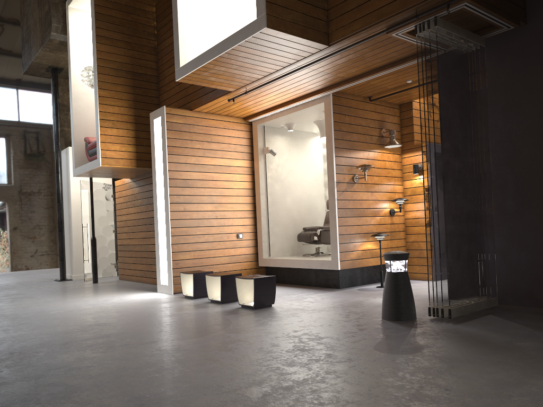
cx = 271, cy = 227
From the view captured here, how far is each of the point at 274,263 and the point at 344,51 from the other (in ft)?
13.0

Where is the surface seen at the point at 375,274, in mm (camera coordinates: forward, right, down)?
(7939, 1761, 809)

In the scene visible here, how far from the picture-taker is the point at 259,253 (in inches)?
342

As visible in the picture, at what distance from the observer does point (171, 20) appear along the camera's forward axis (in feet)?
27.7

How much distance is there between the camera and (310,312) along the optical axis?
540 cm

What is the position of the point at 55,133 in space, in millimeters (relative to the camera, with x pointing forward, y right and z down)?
(11227, -5153, -2241)

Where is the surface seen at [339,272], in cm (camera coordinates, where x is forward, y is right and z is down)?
(739, 106, 71)

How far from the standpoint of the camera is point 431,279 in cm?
479

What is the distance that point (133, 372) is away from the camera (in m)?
3.33

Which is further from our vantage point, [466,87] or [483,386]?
[466,87]

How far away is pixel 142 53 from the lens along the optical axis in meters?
8.72

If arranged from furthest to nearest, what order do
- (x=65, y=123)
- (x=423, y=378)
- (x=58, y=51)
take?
(x=65, y=123) > (x=58, y=51) > (x=423, y=378)

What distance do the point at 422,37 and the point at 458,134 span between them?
1041 mm

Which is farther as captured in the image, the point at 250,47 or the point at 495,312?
the point at 250,47

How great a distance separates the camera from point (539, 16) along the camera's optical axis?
4.97 meters

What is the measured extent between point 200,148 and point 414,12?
14.3 feet

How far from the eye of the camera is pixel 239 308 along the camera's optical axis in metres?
5.96

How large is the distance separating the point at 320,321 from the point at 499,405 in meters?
2.52

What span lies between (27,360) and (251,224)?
207 inches

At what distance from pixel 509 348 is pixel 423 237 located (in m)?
4.56

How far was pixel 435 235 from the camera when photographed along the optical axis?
470cm

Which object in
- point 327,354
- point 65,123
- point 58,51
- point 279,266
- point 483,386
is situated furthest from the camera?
point 65,123
